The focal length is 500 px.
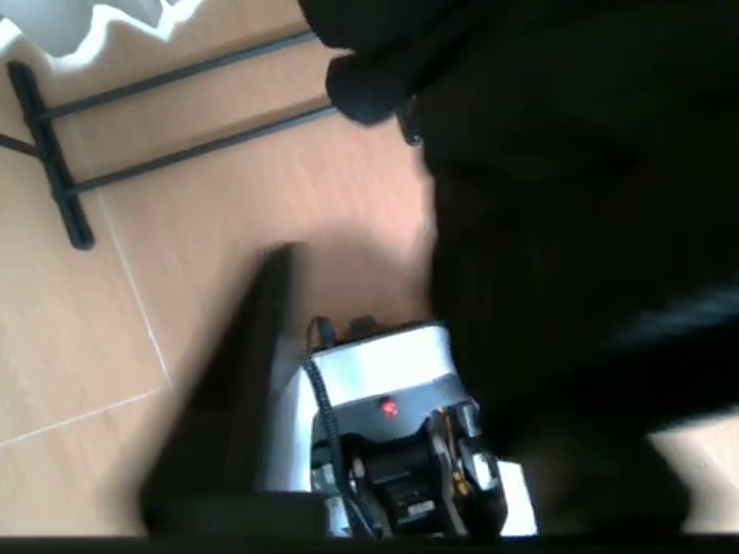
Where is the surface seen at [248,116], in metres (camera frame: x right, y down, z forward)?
(-0.268, -0.356, 1.103)

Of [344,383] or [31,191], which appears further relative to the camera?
[31,191]

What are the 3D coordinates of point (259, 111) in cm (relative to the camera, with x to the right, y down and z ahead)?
(-24.4, -36.7, 110.6)

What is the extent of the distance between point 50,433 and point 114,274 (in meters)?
0.388

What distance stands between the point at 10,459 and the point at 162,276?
53.9cm

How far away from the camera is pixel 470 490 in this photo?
99.7 centimetres

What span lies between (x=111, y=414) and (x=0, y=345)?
0.939ft

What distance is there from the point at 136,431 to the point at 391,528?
61.5cm

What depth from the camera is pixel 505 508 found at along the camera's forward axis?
978 mm

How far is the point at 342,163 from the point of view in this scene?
113.2 centimetres

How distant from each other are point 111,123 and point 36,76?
18.8 cm

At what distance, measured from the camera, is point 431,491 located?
918 millimetres

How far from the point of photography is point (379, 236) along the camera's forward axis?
114.8cm

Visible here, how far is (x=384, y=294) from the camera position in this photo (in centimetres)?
115.4

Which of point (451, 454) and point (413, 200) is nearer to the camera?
point (451, 454)

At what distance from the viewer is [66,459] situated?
109.8cm

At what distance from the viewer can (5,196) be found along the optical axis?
1.060 meters

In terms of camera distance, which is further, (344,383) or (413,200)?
(413,200)

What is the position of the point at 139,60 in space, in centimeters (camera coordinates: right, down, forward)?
(-50.2, -47.3, 107.3)

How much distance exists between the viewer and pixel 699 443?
1264mm

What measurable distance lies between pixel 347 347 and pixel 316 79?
61.4 centimetres
